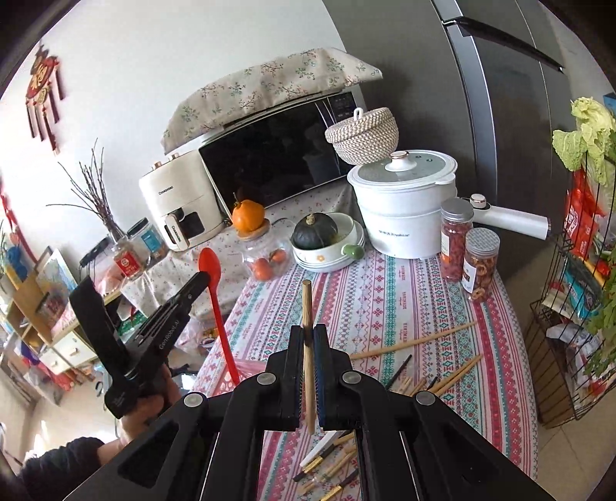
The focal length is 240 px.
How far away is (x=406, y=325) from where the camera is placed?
368 millimetres

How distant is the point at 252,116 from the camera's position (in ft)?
1.67

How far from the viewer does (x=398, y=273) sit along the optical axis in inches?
18.22

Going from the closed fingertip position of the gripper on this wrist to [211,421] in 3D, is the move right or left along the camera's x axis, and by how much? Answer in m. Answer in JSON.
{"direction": "left", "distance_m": 0.033}

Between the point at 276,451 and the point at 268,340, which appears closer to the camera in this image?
the point at 276,451

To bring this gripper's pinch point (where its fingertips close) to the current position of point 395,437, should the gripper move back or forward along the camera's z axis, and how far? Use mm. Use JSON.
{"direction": "back", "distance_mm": 78}

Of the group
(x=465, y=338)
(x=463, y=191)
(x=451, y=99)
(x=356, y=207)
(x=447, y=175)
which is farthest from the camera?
(x=356, y=207)

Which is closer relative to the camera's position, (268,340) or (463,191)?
(268,340)

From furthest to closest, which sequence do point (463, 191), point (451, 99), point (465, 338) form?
point (463, 191) > point (451, 99) > point (465, 338)

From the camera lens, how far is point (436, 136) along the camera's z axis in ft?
1.74

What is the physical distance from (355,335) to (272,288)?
252 millimetres

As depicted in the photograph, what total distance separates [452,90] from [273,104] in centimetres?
45.6

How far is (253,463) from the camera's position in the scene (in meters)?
0.05

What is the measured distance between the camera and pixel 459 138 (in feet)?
1.48

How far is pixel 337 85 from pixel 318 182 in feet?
0.95

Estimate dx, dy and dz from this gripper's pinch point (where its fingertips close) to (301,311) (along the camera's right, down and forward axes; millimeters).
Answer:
(-18, 45, 346)

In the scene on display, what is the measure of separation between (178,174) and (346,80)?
1.785 ft

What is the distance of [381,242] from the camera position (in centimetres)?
48.1

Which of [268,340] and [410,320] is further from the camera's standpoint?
[268,340]

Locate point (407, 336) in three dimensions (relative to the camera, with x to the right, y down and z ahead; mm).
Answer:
(160, 106, 353)

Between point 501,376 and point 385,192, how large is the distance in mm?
353

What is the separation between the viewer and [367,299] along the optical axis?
1.453ft

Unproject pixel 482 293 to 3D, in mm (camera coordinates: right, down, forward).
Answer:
(295, 39, 326)

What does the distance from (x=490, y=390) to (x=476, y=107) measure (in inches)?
21.95

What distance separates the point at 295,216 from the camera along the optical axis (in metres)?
0.72

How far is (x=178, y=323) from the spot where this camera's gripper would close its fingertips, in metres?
0.12

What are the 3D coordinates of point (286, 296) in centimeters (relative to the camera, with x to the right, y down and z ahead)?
(-5.1, 5.6, 52.4)
